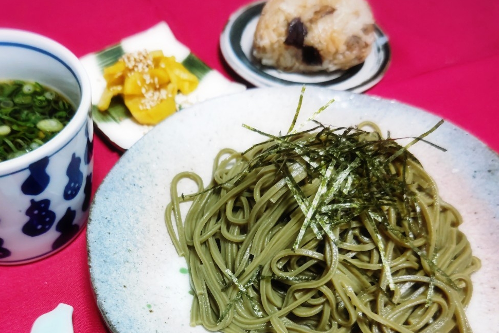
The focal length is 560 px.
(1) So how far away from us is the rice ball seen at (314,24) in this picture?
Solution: About 32.0 centimetres
